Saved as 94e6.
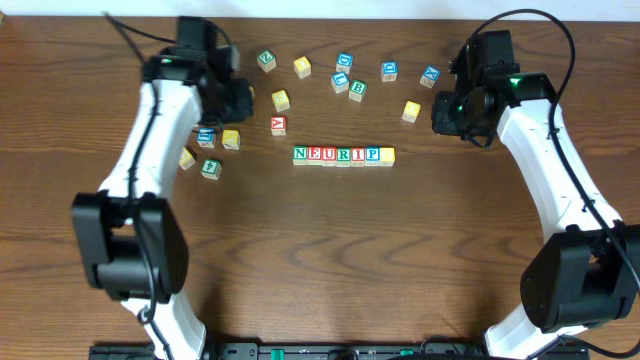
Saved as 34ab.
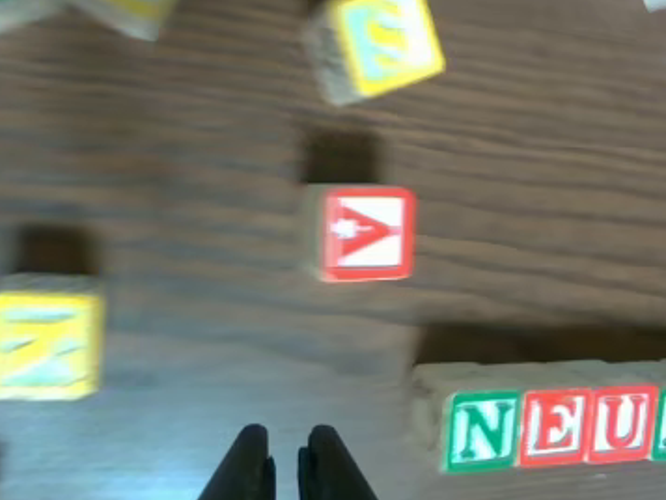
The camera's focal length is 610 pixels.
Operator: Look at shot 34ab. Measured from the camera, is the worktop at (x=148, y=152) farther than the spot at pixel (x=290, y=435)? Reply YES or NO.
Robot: NO.
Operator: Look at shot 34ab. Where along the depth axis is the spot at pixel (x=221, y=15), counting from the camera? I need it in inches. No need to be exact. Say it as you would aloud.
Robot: Eight inches.
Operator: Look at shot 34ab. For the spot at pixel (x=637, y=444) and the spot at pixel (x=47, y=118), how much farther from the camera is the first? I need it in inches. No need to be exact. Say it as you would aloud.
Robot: Two inches.
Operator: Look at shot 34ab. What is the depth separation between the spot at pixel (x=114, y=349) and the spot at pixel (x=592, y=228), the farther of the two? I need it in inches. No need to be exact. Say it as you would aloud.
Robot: Two inches.
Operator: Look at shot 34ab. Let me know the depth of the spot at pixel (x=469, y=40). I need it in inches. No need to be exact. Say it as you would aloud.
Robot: Nine inches.
